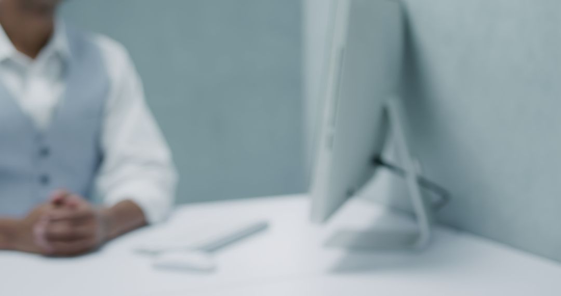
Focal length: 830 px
Depth estimate for the spot at (509, 248), please.
Answer: approx. 4.2ft
Depth estimate for the monitor stand, please.
Answer: approx. 4.4ft
Depth estimate for the spot at (62, 117), please.
Answer: approx. 5.2ft
